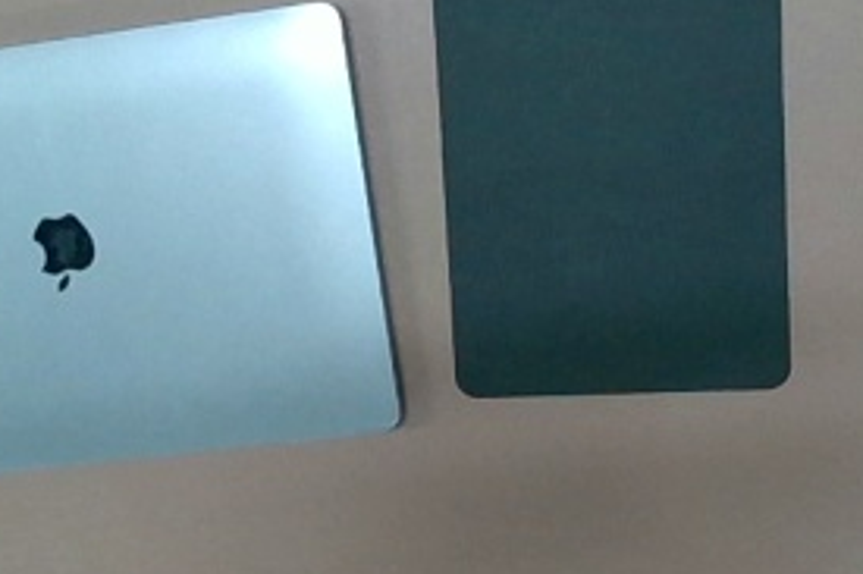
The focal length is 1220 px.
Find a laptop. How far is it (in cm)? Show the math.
Position in the image: (89, 249)
Edge pixels: (47, 45), (106, 458)
Size in the image = √((106 − 47)² + (458 − 45)²) = 417 px
Actual size ≈ 21.0 cm
Distance = focal length × actual size / size in the image = 1220 × 21.0 / 417 = 61.4 cm
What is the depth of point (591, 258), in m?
0.594
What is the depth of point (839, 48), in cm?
57.2
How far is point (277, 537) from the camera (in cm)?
62.5
